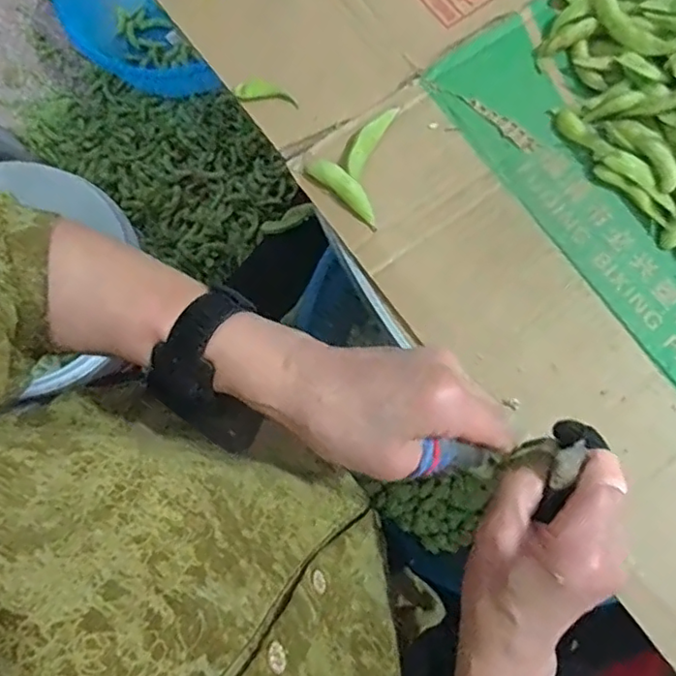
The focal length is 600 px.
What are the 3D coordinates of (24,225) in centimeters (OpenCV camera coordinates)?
(-16.4, -5.9, 31.5)

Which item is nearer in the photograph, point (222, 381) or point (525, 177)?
point (222, 381)

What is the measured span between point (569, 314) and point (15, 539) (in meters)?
0.34

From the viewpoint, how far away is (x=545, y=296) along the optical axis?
395mm

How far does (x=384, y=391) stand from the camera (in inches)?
11.43

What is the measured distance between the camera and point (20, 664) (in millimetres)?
172

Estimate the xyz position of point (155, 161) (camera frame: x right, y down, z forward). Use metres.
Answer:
(-0.349, -0.338, 1.147)

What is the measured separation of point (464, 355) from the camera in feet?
1.26

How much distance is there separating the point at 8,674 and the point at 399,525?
1.421 feet

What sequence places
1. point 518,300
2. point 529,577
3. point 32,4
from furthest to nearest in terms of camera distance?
point 32,4 → point 518,300 → point 529,577

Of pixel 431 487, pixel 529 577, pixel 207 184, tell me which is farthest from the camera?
pixel 207 184

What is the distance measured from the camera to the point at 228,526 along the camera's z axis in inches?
11.04

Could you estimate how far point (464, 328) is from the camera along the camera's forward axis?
388 millimetres

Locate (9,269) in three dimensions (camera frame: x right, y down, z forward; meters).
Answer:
(-0.164, -0.034, 0.299)

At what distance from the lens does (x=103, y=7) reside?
1.20m

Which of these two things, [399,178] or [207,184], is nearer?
[399,178]

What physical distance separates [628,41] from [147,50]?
1132mm

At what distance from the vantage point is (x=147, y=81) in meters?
1.24

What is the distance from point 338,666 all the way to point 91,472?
0.486ft

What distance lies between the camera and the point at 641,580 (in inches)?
14.42

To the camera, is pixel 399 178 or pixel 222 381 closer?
pixel 222 381

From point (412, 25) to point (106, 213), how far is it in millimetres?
543

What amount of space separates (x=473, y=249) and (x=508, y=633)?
232 millimetres
